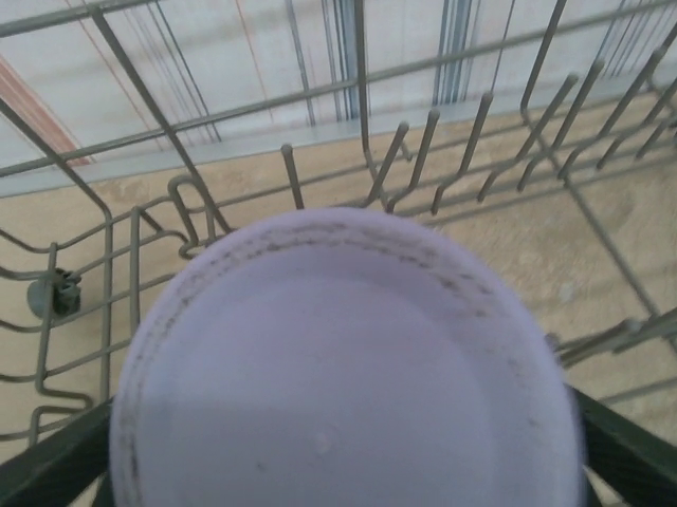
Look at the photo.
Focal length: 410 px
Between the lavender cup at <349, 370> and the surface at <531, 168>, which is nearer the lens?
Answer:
lavender cup at <349, 370>
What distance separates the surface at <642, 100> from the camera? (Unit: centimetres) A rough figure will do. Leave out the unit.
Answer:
32
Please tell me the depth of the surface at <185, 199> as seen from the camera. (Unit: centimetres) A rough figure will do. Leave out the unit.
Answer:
32
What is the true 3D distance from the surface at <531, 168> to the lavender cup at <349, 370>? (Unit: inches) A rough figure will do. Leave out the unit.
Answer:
10
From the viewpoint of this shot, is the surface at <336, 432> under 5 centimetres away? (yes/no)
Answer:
No
